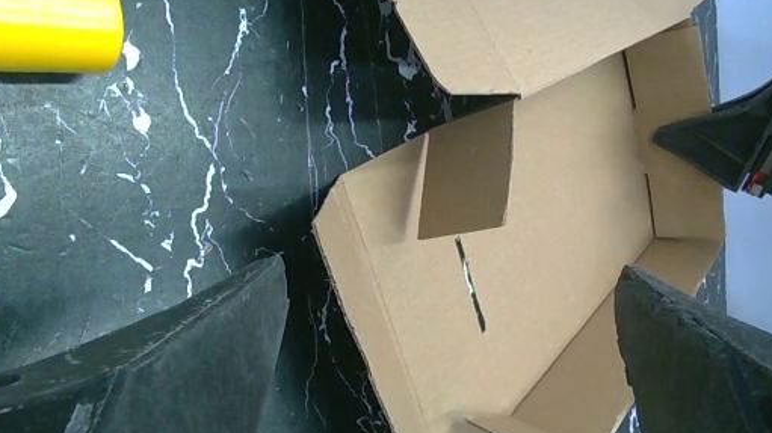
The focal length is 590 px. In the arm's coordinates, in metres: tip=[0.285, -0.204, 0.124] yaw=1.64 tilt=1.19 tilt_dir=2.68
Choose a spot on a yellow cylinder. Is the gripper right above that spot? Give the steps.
Yellow cylinder: at (50, 15)
Where the gripper would land: (217, 261)
Error right in the image ≈ -0.064 m
Error up in the image ≈ 0.068 m
Image right, in the arm's axes = (cos(yaw), sin(yaw)) = (cos(1.64), sin(1.64)) = (-0.069, 0.998)
Image up, in the arm's axes = (-sin(yaw), cos(yaw)) = (-0.998, -0.069)
Move = error right × image right + error up × image up = -0.064 × (-0.069, 0.998) + 0.068 × (-0.998, -0.069) = (-0.063, -0.069) m
Goal = tip + move = (0.285, -0.204) + (-0.063, -0.069) = (0.222, -0.273) m
Distance to move = √((-0.063)² + (-0.069)²) = 0.093 m
Lined up (within 0.02 m)? 0.093 ≥ 0.02, so no
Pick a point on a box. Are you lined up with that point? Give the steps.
Box: at (511, 347)
Where the gripper would land: (217, 261)
Error right in the image ≈ 0.186 m
Error up in the image ≈ -0.057 m
Image right, in the arm's axes = (cos(yaw), sin(yaw)) = (cos(1.64), sin(1.64)) = (-0.069, 0.998)
Image up, in the arm's axes = (-sin(yaw), cos(yaw)) = (-0.998, -0.069)
Move = error right × image right + error up × image up = 0.186 × (-0.069, 0.998) + (-0.057) × (-0.998, -0.069) = (0.044, 0.190) m
Goal = tip + move = (0.285, -0.204) + (0.044, 0.190) = (0.329, -0.014) m
Distance to move = √(0.044² + 0.190²) = 0.195 m
Lined up (within 0.02 m)? 0.195 ≥ 0.02, so no
